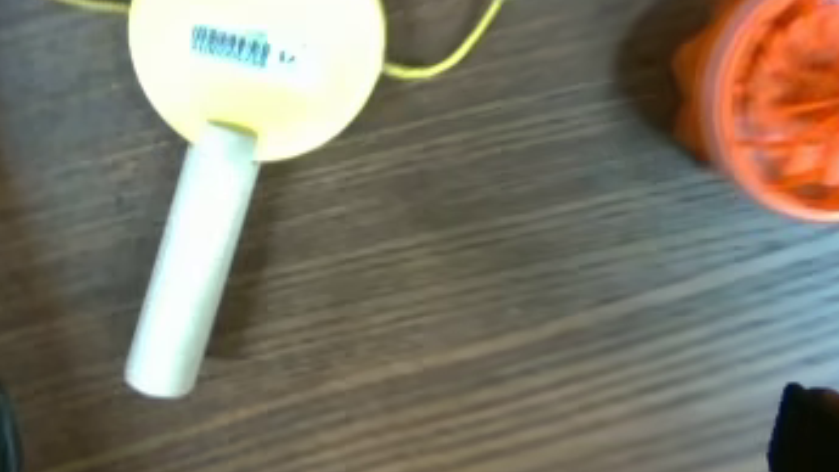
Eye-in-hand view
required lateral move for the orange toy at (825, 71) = right
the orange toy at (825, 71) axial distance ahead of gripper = 3 inches
